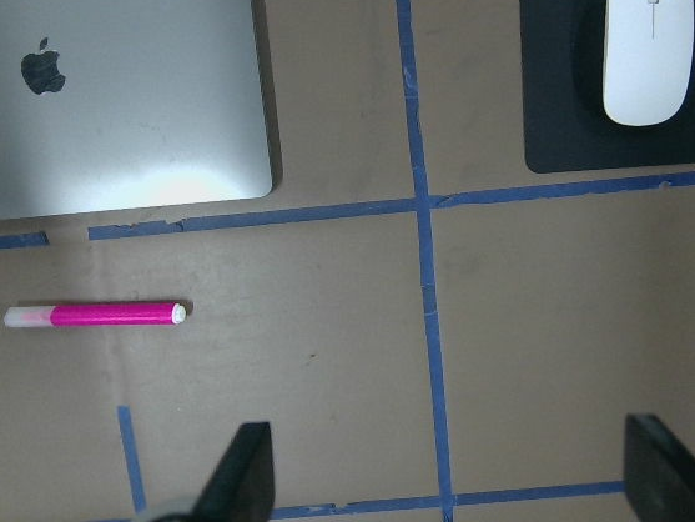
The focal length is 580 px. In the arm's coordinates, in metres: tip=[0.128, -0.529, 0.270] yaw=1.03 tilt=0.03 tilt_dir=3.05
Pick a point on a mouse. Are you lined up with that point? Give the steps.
Mouse: pixel (648, 41)
Where the gripper would land: (423, 268)
Offset right in the image ≈ 0.151 m
Offset up in the image ≈ 0.155 m
Image right, in the arm's axes = (cos(yaw), sin(yaw)) = (cos(1.03), sin(1.03)) = (0.515, 0.857)
Image up, in the arm's axes = (-sin(yaw), cos(yaw)) = (-0.857, 0.515)
Move = offset right · image right + offset up · image up = 0.151 · (0.515, 0.857) + 0.155 · (-0.857, 0.515) = (-0.055, 0.209) m
Goal = tip + move = (0.128, -0.529) + (-0.055, 0.209) = (0.073, -0.320) m
Distance to move = √((-0.055)² + 0.209²) = 0.216 m
Lined up (within 0.02 m)? 0.216 ≥ 0.02, so no
